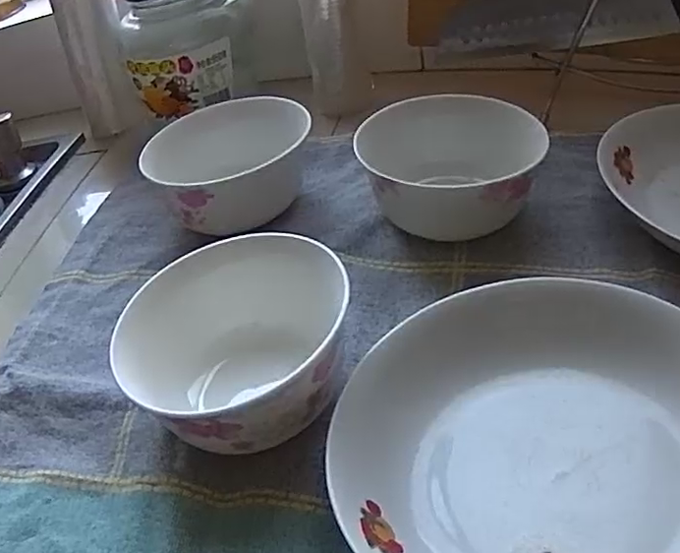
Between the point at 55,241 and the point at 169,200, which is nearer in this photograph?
the point at 169,200

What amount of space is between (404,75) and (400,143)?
197mm

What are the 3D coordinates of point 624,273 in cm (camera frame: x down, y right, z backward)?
(-0.5, 15.1, -37.4)

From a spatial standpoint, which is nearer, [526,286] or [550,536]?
[550,536]

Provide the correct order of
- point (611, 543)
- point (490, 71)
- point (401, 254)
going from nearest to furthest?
point (611, 543), point (401, 254), point (490, 71)

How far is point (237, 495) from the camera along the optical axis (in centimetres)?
30.0

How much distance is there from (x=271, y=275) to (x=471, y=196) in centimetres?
10.8

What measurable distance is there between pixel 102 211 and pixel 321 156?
162mm

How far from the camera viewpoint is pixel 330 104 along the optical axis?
0.57m

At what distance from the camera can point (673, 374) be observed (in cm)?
29.4

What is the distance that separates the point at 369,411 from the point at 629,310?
124 mm

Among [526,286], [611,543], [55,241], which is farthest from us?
[55,241]

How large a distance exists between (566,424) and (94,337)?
262 mm

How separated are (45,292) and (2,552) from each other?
192 mm

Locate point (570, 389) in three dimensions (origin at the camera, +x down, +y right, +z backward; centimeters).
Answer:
(4.9, 10.1, -31.0)

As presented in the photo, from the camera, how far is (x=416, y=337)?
1.048ft

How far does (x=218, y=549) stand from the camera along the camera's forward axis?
0.28 metres

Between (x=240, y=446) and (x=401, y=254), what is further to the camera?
(x=401, y=254)

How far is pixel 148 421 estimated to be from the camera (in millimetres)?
340

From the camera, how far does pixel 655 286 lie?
360 millimetres

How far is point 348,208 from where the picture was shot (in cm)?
44.5

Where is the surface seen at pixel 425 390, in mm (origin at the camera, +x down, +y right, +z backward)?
(49, 37, -312)

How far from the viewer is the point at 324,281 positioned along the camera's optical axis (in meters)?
0.33
